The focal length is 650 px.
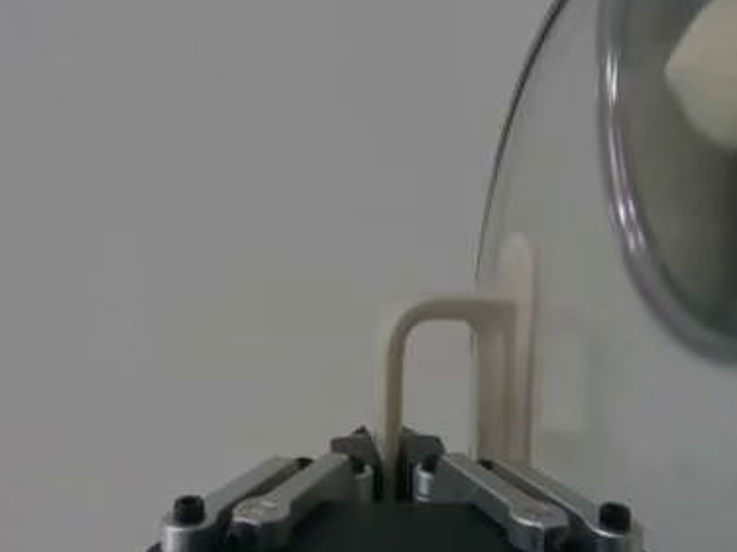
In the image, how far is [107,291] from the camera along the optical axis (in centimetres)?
54.0

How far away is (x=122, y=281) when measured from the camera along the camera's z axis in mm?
540

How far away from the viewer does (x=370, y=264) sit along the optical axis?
53.2 centimetres

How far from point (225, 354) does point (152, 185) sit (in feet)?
0.503

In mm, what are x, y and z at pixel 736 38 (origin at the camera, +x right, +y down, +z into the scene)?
(162, -105, 285)

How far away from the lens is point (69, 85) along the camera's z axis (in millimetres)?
535

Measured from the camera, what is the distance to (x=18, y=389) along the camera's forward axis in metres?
0.544

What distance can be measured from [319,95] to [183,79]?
0.372ft

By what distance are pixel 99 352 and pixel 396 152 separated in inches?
11.82

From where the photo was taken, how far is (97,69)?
534 millimetres

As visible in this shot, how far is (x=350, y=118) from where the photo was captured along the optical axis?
0.532m

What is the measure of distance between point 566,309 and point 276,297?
0.236m

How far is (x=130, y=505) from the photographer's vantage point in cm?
54.0

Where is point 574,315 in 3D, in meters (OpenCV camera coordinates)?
(0.165, 0.031, 0.518)

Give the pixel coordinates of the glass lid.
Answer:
[710,370]
